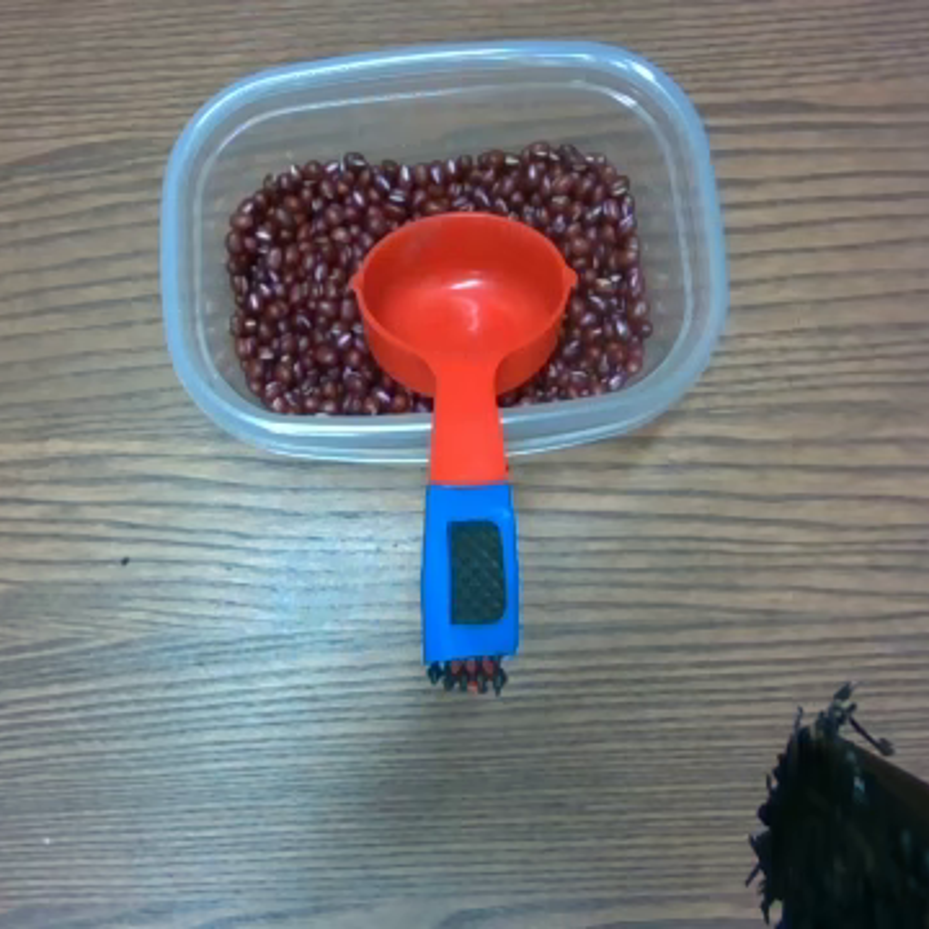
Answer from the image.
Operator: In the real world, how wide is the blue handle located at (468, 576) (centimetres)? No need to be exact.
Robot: Somewhere near 2 cm.
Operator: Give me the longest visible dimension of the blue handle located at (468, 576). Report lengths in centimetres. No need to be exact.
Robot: That's around 4 cm.
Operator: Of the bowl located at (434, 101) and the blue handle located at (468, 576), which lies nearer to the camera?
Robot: The blue handle, by the look of it.
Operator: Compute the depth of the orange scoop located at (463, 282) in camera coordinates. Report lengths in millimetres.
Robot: Estimated at 284 mm.
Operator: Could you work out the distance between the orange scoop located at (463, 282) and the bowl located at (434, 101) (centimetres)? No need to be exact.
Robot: Approximately 6 cm.
